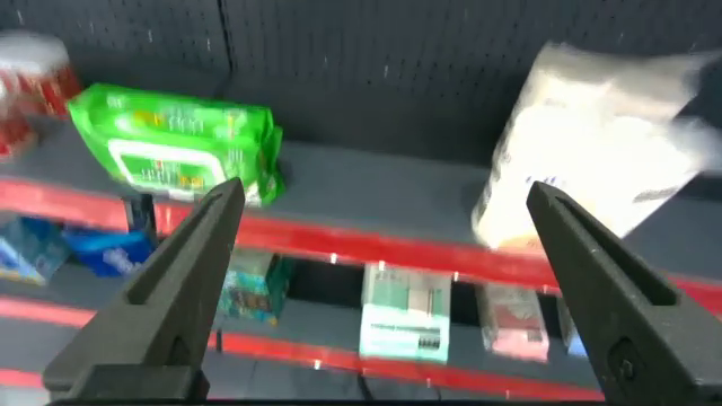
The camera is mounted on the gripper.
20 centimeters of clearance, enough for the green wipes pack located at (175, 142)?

Yes.

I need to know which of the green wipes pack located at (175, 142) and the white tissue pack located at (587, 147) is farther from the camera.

green wipes pack

